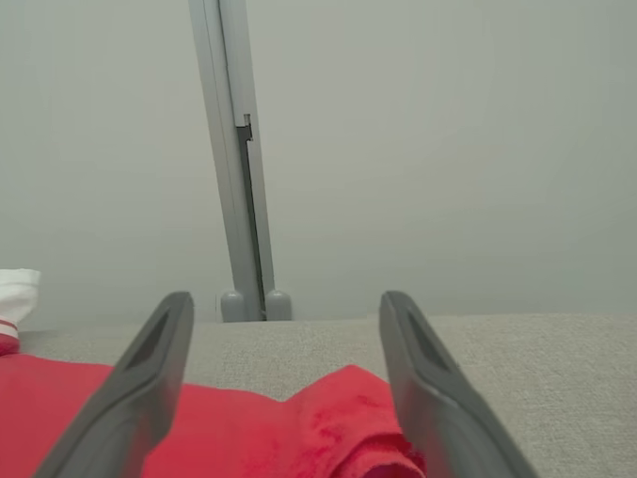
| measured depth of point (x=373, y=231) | 66.6cm. |
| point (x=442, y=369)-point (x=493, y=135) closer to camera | Point (x=442, y=369). |
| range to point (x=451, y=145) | 61.9cm. |
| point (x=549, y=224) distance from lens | 65.5cm. |
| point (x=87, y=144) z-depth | 62.7cm. |
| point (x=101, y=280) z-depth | 70.7cm. |
